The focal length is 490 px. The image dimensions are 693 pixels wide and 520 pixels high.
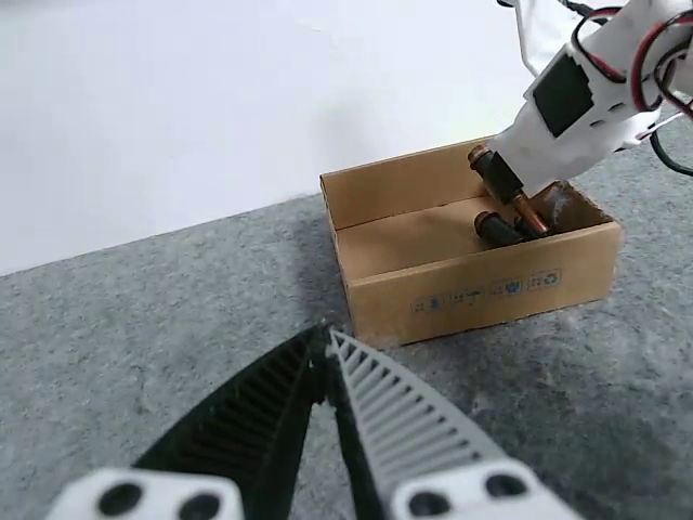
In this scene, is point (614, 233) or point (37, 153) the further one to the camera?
point (37, 153)

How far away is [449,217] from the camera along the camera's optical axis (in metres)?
0.39

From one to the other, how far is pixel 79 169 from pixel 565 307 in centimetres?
40.0

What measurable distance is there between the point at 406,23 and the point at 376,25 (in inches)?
1.04

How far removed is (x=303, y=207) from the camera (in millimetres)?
455

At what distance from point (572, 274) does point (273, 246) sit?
23.1cm

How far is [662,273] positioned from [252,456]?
0.30 meters

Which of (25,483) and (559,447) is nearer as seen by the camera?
(559,447)

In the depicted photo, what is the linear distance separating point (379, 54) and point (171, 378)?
310 mm

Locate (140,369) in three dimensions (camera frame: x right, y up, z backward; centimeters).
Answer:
(-13.3, -7.0, -31.3)

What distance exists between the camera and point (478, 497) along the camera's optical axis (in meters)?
0.07

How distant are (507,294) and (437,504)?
0.21 metres

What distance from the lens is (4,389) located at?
32.1 centimetres

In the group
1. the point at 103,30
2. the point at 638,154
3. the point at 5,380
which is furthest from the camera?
the point at 638,154

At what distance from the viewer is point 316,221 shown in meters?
0.43

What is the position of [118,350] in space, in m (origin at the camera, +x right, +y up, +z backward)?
(-0.156, -0.061, -0.333)

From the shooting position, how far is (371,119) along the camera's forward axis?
452mm

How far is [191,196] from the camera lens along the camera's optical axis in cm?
45.6

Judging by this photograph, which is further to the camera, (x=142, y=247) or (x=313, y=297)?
(x=142, y=247)

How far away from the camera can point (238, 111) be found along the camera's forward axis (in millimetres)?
425

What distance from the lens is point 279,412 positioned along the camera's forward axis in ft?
0.32

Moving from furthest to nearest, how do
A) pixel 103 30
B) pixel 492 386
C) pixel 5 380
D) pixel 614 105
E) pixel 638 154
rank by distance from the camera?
pixel 638 154, pixel 103 30, pixel 5 380, pixel 492 386, pixel 614 105

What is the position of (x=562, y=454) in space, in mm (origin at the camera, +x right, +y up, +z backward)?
(95, -86, -217)
